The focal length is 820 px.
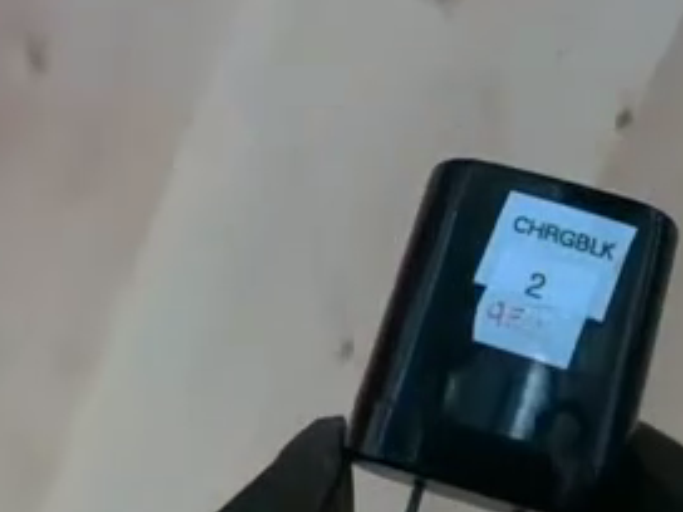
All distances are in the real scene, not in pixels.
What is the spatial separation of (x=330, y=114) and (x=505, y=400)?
0.116m

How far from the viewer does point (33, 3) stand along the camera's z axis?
0.641ft

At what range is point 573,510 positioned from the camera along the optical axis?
0.282ft

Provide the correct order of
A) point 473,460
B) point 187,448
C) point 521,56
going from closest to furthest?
point 473,460 → point 521,56 → point 187,448

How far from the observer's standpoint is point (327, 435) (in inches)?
3.94

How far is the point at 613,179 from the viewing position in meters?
0.187

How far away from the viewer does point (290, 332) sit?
0.199 meters

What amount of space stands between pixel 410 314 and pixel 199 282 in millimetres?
114

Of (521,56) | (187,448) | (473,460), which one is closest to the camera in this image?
(473,460)

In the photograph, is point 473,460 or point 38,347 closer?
point 473,460

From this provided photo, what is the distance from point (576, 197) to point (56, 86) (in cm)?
14.3

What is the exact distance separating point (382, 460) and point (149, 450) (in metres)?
0.131

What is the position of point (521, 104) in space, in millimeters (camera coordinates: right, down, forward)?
(42, -35, 187)

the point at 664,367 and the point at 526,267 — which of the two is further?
the point at 664,367

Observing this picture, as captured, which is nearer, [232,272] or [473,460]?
[473,460]

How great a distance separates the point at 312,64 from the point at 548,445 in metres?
0.125

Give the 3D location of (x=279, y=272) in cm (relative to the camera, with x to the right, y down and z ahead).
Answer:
(-1.4, 0.4, 19.8)

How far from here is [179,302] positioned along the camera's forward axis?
0.201 metres

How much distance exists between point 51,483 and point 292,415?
6.6 centimetres

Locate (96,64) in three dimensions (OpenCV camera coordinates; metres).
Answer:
(-0.056, -0.044, 0.196)

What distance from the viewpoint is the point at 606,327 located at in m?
0.089

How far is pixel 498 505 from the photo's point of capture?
9.0 centimetres

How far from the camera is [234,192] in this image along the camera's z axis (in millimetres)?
196
